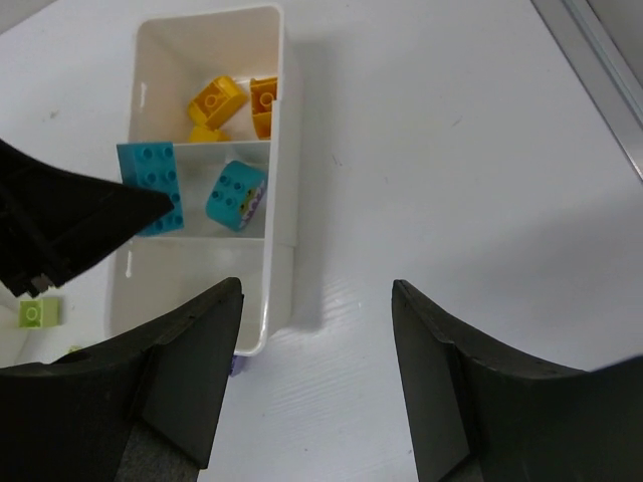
Seen from the wrist camera, if a straight sideways move brings the gripper against the small lime cube at (38,313), which side of the small lime cube at (38,313), left or right, stays untouched?
Left

Copying the photo's arrangement of the cyan lego at (239,188) and the small lime cube at (38,313) onto a shelf, which side would the small lime cube at (38,313) occupy, right or left?
Left

To place a caption next to the cyan lego at (239,188) inside the gap between the cyan lego at (239,188) and the gripper, should it sit to the right or left of the cyan lego at (239,188)?
Right

